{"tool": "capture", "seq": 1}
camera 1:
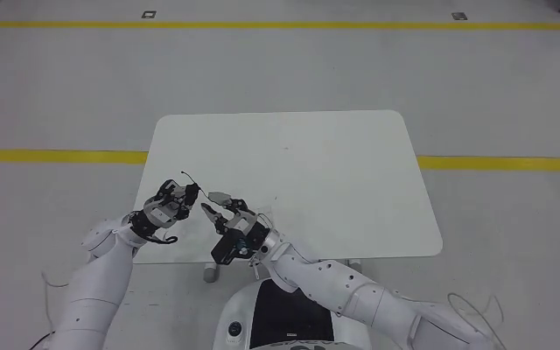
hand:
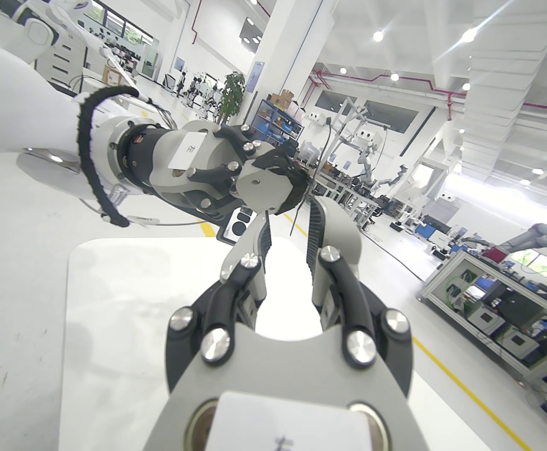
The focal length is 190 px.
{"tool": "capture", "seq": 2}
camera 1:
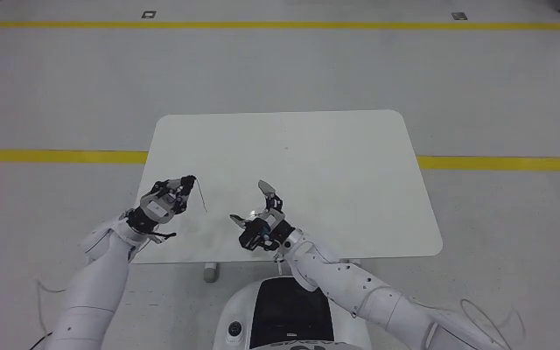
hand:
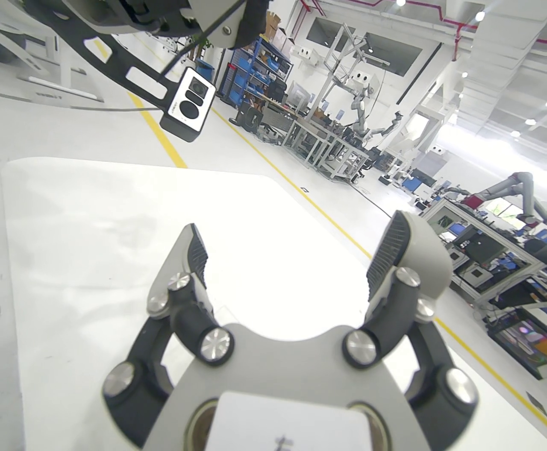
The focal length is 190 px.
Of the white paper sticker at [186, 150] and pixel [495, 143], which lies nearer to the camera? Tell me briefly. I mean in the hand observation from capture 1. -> The white paper sticker at [186, 150] is in front.
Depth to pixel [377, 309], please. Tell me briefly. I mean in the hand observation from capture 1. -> The depth is 0.07 metres.
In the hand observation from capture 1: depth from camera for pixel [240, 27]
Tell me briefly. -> Looks like 6.10 metres.
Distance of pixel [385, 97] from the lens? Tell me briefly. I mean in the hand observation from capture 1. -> It's 6.19 metres away.
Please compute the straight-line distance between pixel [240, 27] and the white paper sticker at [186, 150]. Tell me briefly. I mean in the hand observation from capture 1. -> roughly 8.47 metres
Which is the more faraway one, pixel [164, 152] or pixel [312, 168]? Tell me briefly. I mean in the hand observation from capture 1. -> Pixel [312, 168] is the more distant one.
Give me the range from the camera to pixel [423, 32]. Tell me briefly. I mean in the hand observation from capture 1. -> 3.84 metres, roughly.
